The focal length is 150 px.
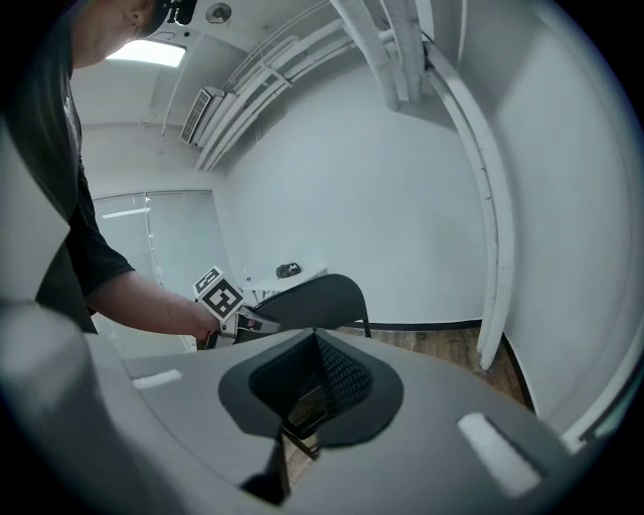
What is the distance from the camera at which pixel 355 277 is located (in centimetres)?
151.7

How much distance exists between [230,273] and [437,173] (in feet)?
9.94

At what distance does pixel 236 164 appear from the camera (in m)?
2.13

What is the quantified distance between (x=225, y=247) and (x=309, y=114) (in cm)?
234.8

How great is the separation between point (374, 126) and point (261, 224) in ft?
5.95

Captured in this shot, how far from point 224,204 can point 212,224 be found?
0.43m

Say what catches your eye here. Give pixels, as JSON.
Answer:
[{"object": "backrest", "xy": [311, 298]}]

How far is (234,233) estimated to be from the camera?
2.52 m

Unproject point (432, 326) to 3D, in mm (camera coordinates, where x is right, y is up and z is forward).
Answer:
(1059, -677, 1176)

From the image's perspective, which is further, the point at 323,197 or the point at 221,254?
the point at 221,254

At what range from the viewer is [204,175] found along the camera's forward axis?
208.7 centimetres

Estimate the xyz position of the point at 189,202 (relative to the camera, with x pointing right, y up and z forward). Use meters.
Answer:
(-2.085, 0.838, 1.931)

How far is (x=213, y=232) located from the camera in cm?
225.1

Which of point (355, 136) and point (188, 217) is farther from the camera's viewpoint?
point (188, 217)

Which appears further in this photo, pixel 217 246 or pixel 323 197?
pixel 217 246

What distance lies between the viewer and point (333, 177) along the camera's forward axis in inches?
54.21

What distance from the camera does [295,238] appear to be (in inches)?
71.10

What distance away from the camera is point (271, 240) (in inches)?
80.31
